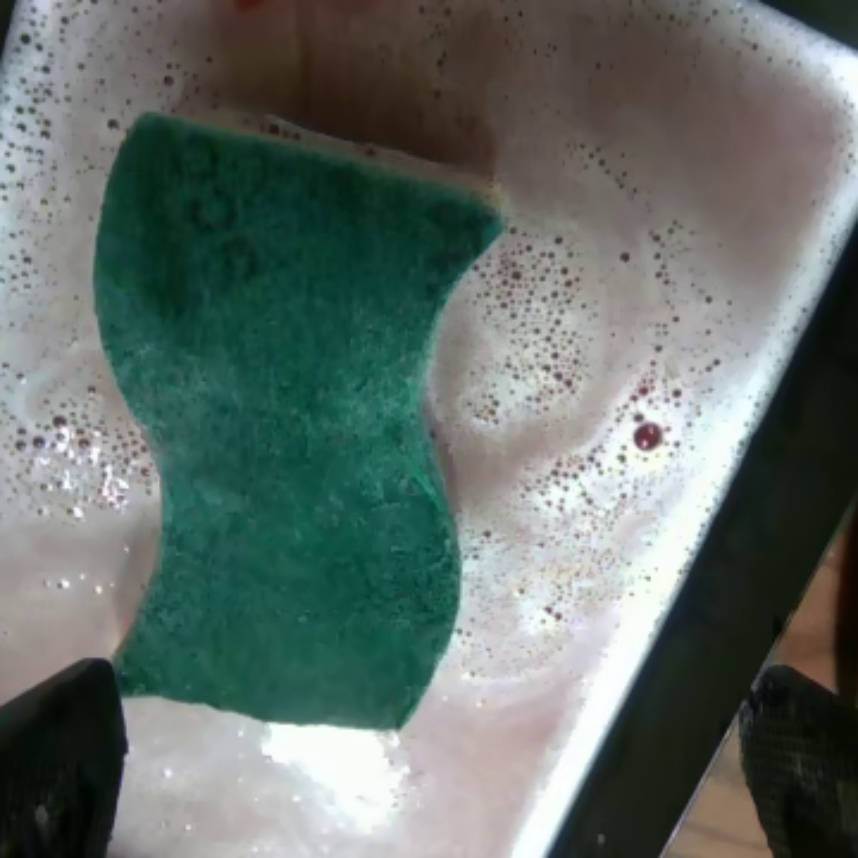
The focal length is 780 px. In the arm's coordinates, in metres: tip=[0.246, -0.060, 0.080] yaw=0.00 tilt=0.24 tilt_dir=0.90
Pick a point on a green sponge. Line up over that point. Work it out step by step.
Green sponge: at (291, 430)
Going straight down, the gripper lands at: (378, 517)
Gap right in the picture: about -0.016 m
Gap up in the picture: about 0.019 m
Picture right, in the arm's axes = (cos(yaw), sin(yaw)) = (cos(0.00), sin(0.00)) = (1.000, 0.000)
Picture up, in the arm's axes = (-sin(yaw), cos(yaw)) = (0.000, 1.000)
Move = gap right * picture right + gap up * picture up = -0.016 * (1.000, 0.000) + 0.019 * (0.000, 1.000) = (-0.016, 0.019) m
Goal = tip + move = (0.246, -0.060) + (-0.016, 0.019) = (0.230, -0.041) m
Distance to move = sqrt((-0.016)^2 + 0.019^2) = 0.025 m
Lined up before moving (within 0.02 m)? 0.025 >= 0.02, so no
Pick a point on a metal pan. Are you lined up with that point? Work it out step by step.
Metal pan: at (787, 477)
Going straight down, the gripper lands at: (378, 517)
Gap right in the picture: about 0.104 m
Gap up in the picture: about -0.002 m
Picture right, in the arm's axes = (cos(yaw), sin(yaw)) = (cos(0.00), sin(0.00)) = (1.000, 0.000)
Picture up, in the arm's axes = (-sin(yaw), cos(yaw)) = (0.000, 1.000)
Move = gap right * picture right + gap up * picture up = 0.104 * (1.000, 0.000) + (-0.002) * (0.000, 1.000) = (0.104, -0.002) m
Goal = tip + move = (0.246, -0.060) + (0.104, -0.002) = (0.350, -0.062) m
Distance to move = sqrt(0.104^2 + (-0.002)^2) = 0.104 m
Lined up (within 0.02 m)? 0.104 >= 0.02, so no
